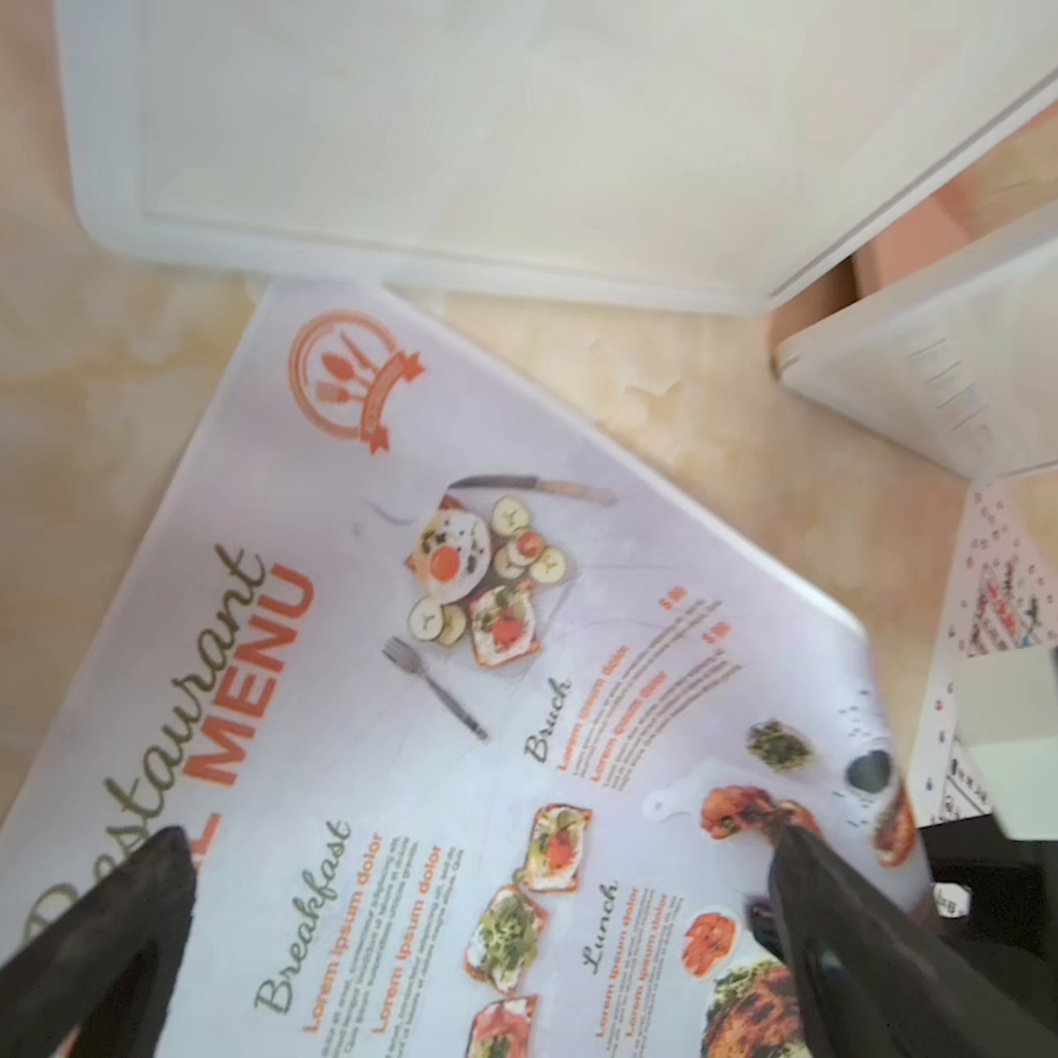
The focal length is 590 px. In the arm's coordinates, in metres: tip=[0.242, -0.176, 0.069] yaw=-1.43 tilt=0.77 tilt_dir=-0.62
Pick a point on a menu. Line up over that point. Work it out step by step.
Menu: pixel (474, 703)
Spot straight below the gripper: (354, 756)
Error right in the image ≈ 0.034 m
Error up in the image ≈ 0.008 m
Image right, in the arm's axes = (cos(yaw), sin(yaw)) = (cos(-1.43), sin(-1.43)) = (0.140, -0.990)
Image up, in the arm's axes = (-sin(yaw), cos(yaw)) = (0.990, 0.140)
Move = error right × image right + error up × image up = 0.034 × (0.140, -0.990) + 0.008 × (0.990, 0.140) = (0.013, -0.033) m
Target = tip + move = (0.242, -0.176) + (0.013, -0.033) = (0.255, -0.209) m
Distance to move = √(0.013² + (-0.033)²) = 0.035 m
Lined up before moving (within 0.02 m)? 0.035 ≥ 0.02, so no
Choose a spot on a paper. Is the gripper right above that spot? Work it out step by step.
Paper: pixel (1003, 604)
Spot straight below the gripper: (354, 756)
Error right in the image ≈ 0.424 m
Error up in the image ≈ 0.016 m
Image right, in the arm's axes = (cos(yaw), sin(yaw)) = (cos(-1.43), sin(-1.43)) = (0.140, -0.990)
Image up, in the arm's axes = (-sin(yaw), cos(yaw)) = (0.990, 0.140)
Move = error right × image right + error up × image up = 0.424 × (0.140, -0.990) + 0.016 × (0.990, 0.140) = (0.075, -0.418) m
Target = tip + move = (0.242, -0.176) + (0.075, -0.418) = (0.317, -0.594) m
Distance to move = √(0.075² + (-0.418)²) = 0.425 m
Lined up (within 0.02 m)? 0.425 ≥ 0.02, so no
